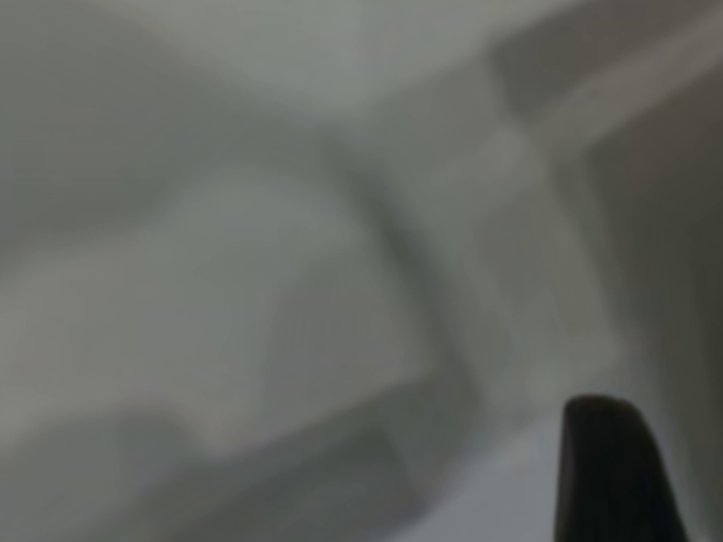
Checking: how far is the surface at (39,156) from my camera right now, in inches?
The surface at (39,156) sits about 4.9 inches away.
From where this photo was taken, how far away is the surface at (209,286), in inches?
It's 5.2 inches away.
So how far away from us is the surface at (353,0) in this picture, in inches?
Somewhere near 5.7 inches.
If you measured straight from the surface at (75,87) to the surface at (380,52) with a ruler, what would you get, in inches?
About 1.5 inches apart.
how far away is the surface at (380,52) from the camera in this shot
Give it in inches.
Depth: 5.7 inches.
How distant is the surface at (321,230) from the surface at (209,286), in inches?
I'd say 0.6 inches.
